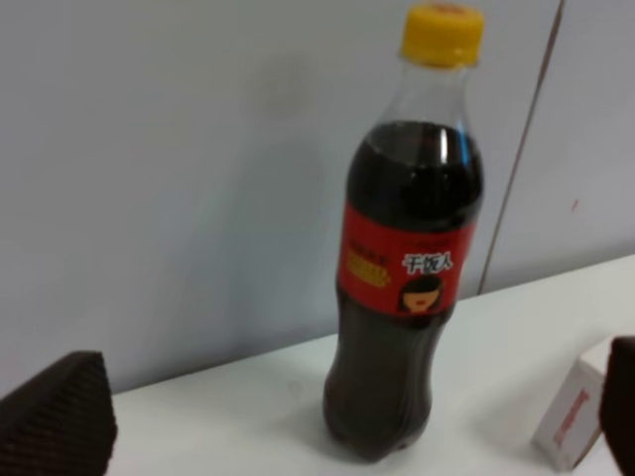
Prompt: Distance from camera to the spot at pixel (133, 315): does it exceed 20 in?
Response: No

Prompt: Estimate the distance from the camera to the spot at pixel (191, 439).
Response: 12.1 in

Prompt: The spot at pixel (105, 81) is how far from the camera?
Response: 11.2 in

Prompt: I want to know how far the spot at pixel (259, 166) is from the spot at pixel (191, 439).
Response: 5.9 in

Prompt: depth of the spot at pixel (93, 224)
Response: 12.5 in

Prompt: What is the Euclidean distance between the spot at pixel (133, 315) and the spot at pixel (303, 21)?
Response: 7.6 in

